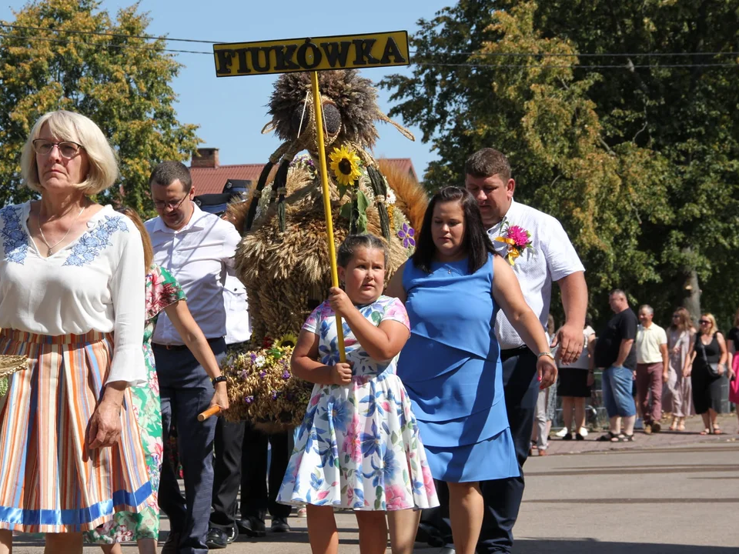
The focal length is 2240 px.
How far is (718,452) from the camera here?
25969 mm

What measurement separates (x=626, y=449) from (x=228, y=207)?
50.2 feet

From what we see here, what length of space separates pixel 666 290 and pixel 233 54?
45279 millimetres

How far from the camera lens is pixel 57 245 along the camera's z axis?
791 cm

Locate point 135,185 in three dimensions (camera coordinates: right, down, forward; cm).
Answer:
(-781, -308, 7499)

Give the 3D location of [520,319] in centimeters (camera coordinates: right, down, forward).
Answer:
(70, 20, 1042)

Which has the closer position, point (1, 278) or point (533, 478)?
point (1, 278)

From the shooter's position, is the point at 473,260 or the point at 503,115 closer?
the point at 473,260

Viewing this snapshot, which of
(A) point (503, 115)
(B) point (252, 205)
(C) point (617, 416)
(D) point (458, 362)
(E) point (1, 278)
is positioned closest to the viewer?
(E) point (1, 278)

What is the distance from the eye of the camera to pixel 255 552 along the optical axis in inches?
500

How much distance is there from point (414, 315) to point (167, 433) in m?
2.38

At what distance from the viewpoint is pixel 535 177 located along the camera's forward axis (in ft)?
166

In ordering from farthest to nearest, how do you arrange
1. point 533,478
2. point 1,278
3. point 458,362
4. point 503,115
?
point 503,115 > point 533,478 > point 458,362 > point 1,278

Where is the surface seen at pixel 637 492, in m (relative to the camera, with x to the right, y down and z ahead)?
(2.15, 1.73, 18.04)

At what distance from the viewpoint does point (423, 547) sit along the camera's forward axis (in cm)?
1306

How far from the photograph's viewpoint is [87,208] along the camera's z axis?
8204 mm

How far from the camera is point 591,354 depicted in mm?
31249

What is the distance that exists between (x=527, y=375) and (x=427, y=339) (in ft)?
4.37

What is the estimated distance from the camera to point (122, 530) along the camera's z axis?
869 cm

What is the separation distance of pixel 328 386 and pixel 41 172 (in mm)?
2313

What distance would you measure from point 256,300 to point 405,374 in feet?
6.89

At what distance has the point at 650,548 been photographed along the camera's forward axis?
12256 millimetres

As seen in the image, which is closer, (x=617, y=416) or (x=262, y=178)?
(x=262, y=178)
